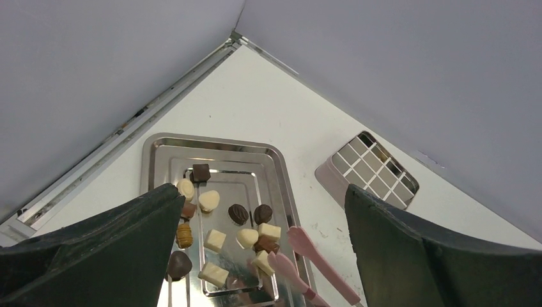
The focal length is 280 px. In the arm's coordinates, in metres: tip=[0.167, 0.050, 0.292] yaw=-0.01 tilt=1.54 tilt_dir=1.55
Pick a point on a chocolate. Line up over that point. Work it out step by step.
Chocolate: at (238, 212)
Where the gripper would land: (174, 291)
Offset right in the picture ≈ 0.073 m
Offset up in the picture ≈ 0.122 m
Picture right, in the arm's axes = (cos(yaw), sin(yaw)) = (cos(-0.01), sin(-0.01)) = (1.000, -0.010)
Picture up, in the arm's axes = (-sin(yaw), cos(yaw)) = (0.010, 1.000)
Move = offset right × picture right + offset up × picture up = 0.073 × (1.000, -0.010) + 0.122 × (0.010, 1.000) = (0.074, 0.121) m
Target = tip + move = (0.167, 0.050) + (0.074, 0.121) = (0.241, 0.171) m
Length of the move = √(0.074² + 0.121²) = 0.142 m
Lined up to begin with (within 0.02 m)? 0.142 ≥ 0.02, so no
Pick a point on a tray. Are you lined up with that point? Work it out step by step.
Tray: at (249, 180)
Where the gripper would land: (174, 291)
Offset right in the picture ≈ 0.092 m
Offset up in the picture ≈ 0.195 m
Picture right, in the arm's axes = (cos(yaw), sin(yaw)) = (cos(-0.01), sin(-0.01)) = (1.000, -0.010)
Picture up, in the arm's axes = (-sin(yaw), cos(yaw)) = (0.010, 1.000)
Move = offset right × picture right + offset up × picture up = 0.092 × (1.000, -0.010) + 0.195 × (0.010, 1.000) = (0.094, 0.194) m
Target = tip + move = (0.167, 0.050) + (0.094, 0.194) = (0.261, 0.244) m
Length of the move = √(0.094² + 0.194²) = 0.216 m
Lined up (within 0.02 m)? 0.216 ≥ 0.02, so no
